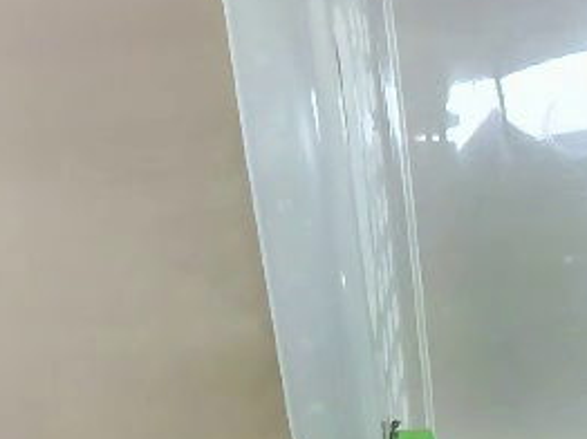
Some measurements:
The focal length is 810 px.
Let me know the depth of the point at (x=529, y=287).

7.7 inches

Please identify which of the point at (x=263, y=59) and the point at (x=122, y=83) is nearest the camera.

the point at (x=263, y=59)

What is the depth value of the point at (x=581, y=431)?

7.9 inches

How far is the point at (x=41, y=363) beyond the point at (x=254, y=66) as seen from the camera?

4.8 inches

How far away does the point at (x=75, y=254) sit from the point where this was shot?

8.5 inches

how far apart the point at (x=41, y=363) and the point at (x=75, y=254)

1.5 inches

